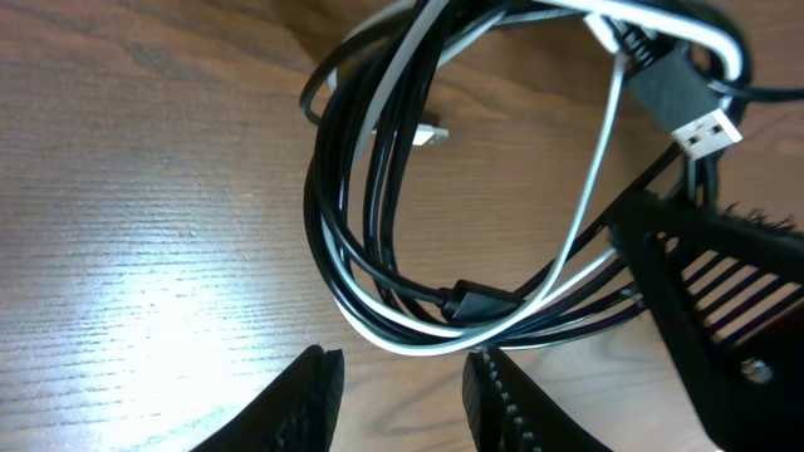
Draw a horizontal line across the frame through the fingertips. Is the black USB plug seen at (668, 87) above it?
yes
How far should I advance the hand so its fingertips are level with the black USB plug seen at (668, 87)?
4.8 cm
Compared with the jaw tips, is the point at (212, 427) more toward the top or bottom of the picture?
bottom
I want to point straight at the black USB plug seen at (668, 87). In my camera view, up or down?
up
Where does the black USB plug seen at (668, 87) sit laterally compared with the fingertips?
right by 7.4 cm
